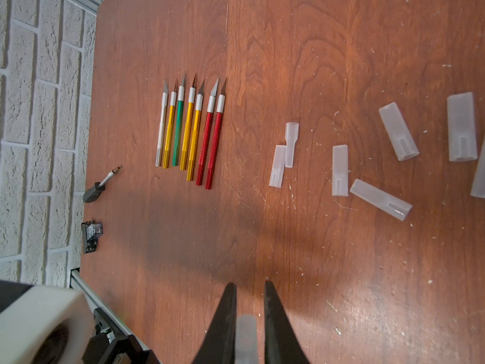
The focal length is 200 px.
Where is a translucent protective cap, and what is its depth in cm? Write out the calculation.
Position in the image: (401, 138)
Opposite edges: (385, 106), (409, 158)
Apparent size = √((409 − 385)² + (158 − 106)²) = 57 px
Physical size ≈ 4.1 cm
Depth = focal length × physical size ÷ apparent size = 200 × 4.1 ÷ 57 = 14.4 cm
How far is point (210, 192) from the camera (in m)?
0.271
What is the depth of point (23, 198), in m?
0.502
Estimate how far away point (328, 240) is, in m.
0.181
